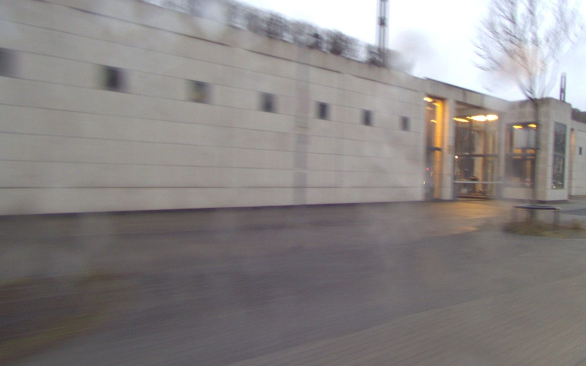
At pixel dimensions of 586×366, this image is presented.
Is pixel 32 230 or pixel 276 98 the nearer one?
pixel 32 230

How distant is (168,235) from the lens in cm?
853

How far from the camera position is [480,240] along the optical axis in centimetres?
915

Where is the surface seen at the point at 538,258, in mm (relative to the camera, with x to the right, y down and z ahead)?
(4394, 1312, 7439)

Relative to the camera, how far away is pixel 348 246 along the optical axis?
7992mm

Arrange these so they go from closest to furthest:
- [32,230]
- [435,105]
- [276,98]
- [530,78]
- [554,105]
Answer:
[32,230] → [530,78] → [276,98] → [435,105] → [554,105]

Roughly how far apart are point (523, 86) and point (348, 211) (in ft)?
20.6

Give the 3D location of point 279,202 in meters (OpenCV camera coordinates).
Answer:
(-0.44, 0.65, 14.46)

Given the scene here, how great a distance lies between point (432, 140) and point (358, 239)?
1291 cm

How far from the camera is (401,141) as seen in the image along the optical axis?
1831 centimetres

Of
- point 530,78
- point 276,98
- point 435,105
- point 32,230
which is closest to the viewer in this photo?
point 32,230

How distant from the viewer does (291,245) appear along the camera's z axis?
771 cm

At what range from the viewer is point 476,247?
8257 mm

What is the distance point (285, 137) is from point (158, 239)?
7.41 metres

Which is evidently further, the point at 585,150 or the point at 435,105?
the point at 585,150

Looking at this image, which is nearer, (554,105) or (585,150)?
(554,105)

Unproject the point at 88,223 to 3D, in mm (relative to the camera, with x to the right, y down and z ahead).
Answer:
(-4473, 853, 9607)

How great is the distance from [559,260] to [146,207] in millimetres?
9790

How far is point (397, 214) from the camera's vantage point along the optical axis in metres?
13.5

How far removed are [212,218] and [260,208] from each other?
2881 millimetres

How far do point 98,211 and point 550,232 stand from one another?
11.5 metres

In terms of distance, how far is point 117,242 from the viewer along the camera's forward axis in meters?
7.55

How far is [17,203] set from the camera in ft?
33.0
